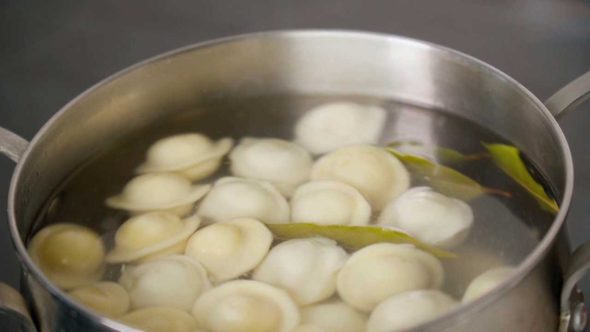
If I drew a straight line from the metal pot interior at <302, 84> to the spot at <228, 66>, how long would it be? No need to be exact.
Somewhere around 33mm.
Camera-to-bay leaf at <353, 237> range? No need to be exact.
The camera is 293mm from the bay leaf at <353, 237>.
From where this photo was taken, how far away is the dumpling at <158, 194>? No need to be exact.
Its depth is about 319mm.
Need depth of the metal pot interior at <302, 84> from the camera. No need to be exact.
Its depth is about 374mm.
